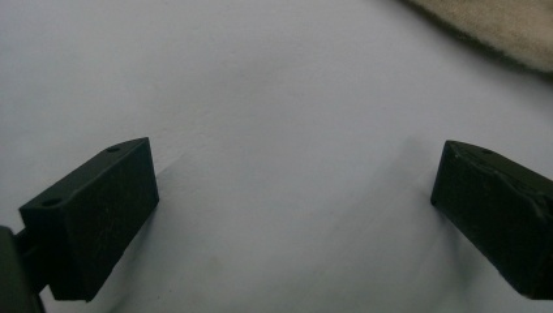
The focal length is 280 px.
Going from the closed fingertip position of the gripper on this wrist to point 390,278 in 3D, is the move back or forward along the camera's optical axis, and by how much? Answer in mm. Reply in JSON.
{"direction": "back", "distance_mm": 23}

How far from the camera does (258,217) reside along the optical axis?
0.313 ft

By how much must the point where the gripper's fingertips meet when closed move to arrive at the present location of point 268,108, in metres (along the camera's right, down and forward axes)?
(-0.013, -0.021, 0.001)

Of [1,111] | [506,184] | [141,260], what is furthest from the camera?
[1,111]

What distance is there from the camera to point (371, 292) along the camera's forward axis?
3.41 inches

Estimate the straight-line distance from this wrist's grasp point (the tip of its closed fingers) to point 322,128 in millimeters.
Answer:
15

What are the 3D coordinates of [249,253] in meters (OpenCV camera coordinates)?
(-0.009, 0.031, 0.091)

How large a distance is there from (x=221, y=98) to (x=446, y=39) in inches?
4.25

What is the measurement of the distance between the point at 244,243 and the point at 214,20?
0.335 feet

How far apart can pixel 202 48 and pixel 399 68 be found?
0.087 meters

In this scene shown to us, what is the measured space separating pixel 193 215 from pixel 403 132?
8.4cm

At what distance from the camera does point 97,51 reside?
0.402 feet

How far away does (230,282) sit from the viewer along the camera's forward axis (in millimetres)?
87

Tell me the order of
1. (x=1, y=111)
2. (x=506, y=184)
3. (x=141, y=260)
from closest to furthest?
(x=506, y=184) < (x=141, y=260) < (x=1, y=111)

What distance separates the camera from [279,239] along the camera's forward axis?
0.304 feet

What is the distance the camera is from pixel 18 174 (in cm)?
9.9

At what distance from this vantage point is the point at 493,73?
0.124 meters

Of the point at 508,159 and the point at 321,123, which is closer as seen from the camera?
the point at 508,159

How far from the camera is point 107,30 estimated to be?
128mm

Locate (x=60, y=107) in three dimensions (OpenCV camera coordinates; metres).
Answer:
(-0.085, -0.019, 0.111)

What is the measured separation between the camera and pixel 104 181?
64mm

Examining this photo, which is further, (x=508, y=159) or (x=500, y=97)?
(x=500, y=97)

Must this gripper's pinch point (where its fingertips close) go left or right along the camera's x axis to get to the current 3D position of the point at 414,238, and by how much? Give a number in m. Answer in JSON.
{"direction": "right", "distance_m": 0.036}

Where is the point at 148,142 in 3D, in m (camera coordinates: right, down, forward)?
(-0.037, -0.004, 0.082)

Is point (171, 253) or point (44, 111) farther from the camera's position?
point (44, 111)

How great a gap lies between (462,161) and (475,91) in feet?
0.217

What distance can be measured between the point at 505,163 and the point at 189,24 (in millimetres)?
130
